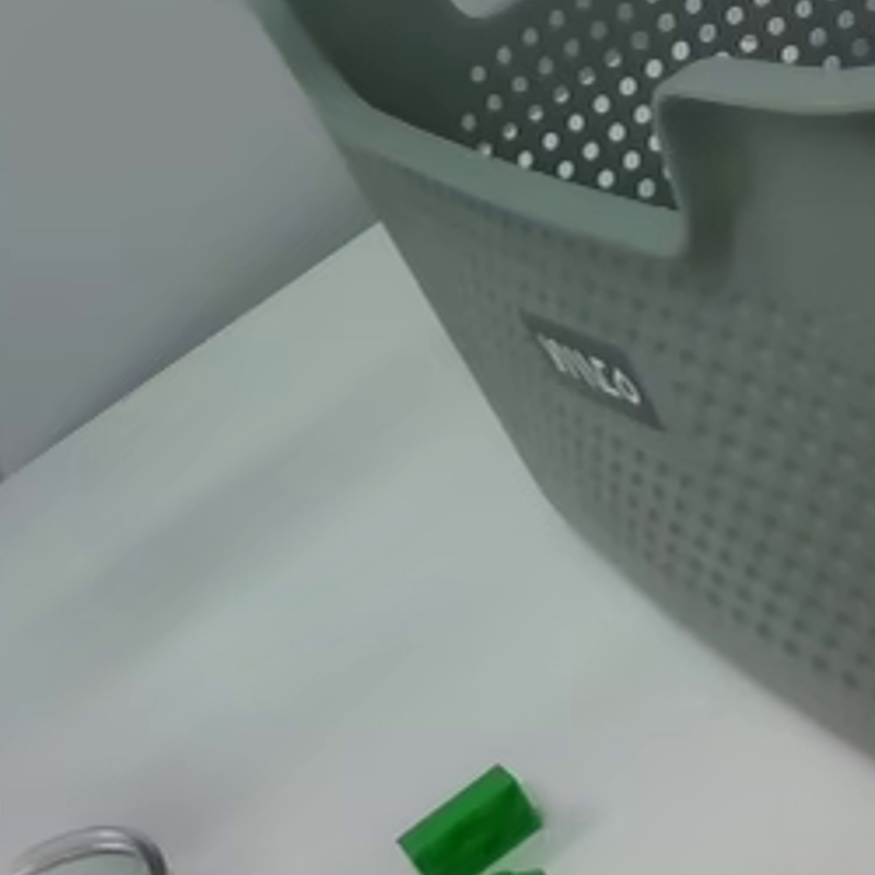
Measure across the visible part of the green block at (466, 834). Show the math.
True size ≈ 3.0 cm
Endpoints: (421, 870), (523, 791)
Size in the image = √((523 − 421)² + (870 − 791)²) = 129 px
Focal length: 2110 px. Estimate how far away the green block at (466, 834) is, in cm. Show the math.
Distance = focal length × true size ÷ size in the image = 2110 × 3.0 ÷ 129 = 49.1 cm
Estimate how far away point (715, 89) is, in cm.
31.9
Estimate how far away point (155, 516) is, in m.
0.752
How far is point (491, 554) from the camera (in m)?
0.616
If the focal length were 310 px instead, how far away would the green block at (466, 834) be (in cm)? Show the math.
Distance = focal length × true size ÷ size in the image = 310 × 3.0 ÷ 129 = 7.2 cm
